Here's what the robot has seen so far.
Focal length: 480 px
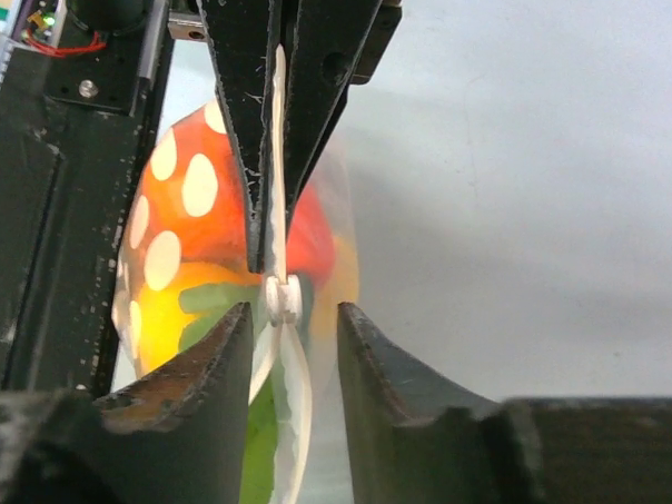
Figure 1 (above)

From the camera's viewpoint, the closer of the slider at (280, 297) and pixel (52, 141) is the slider at (280, 297).
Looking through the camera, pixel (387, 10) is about 149 mm away.
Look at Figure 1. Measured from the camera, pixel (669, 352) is 500 mm away.
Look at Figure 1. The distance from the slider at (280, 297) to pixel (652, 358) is 483 mm.
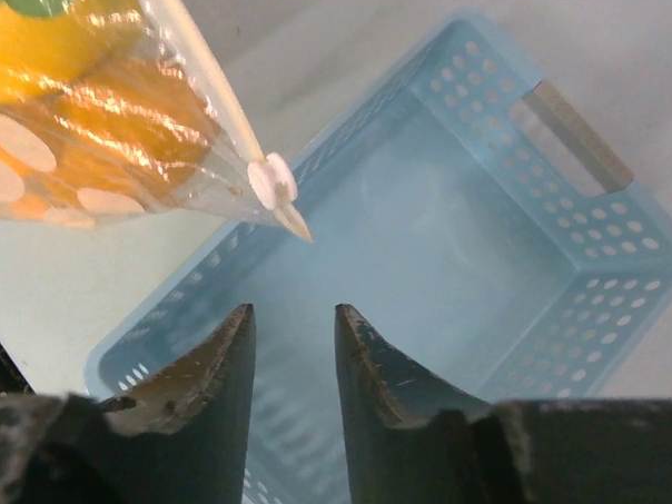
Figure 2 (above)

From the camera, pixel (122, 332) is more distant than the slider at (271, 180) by 74 mm.
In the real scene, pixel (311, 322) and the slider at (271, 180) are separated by 191 mm, point to point.
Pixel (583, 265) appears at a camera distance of 364 mm.
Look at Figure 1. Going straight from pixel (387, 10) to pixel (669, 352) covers 502 mm.
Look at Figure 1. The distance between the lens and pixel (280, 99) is 136 mm.
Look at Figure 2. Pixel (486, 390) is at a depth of 340 mm.
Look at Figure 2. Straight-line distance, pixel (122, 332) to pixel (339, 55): 244 mm.
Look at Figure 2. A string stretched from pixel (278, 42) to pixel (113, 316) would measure 220 mm.
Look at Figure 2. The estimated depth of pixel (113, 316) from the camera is 298 mm.
